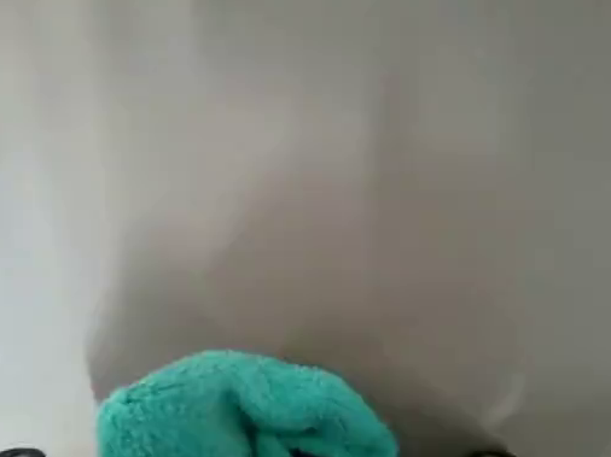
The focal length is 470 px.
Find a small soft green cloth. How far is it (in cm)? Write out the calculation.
Pixel: (199, 437)
Endpoints: (99, 455), (396, 451)
Span in pixels = sqrt((396 - 99)^2 + (455 - 451)^2) = 297 px
Physical span ≈ 6.8 cm
Distance = focal length * physical span / span in pixels = 470 * 6.8 / 297 = 10.8 cm
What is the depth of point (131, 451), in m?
0.095
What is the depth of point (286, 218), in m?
0.111
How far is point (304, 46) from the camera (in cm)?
9.6
